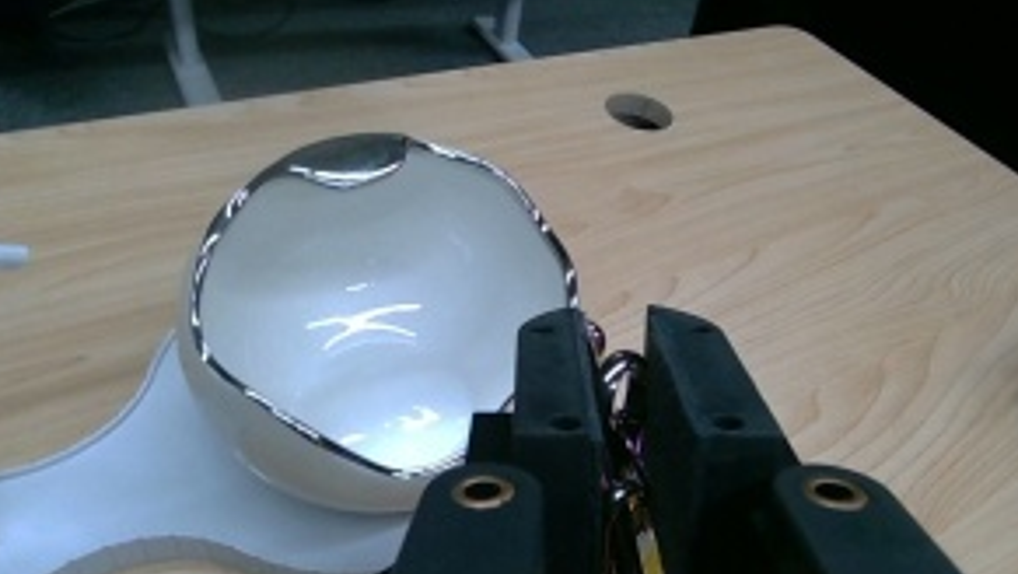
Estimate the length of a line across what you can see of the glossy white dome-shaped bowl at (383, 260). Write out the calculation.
True span ≈ 13.2 cm
Edges: (246, 455), (476, 160)
Apparent span = √((476 - 246)² + (455 - 160)²) = 374 px
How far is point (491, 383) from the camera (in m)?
0.295
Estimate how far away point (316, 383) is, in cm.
29.2
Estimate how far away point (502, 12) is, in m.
1.841
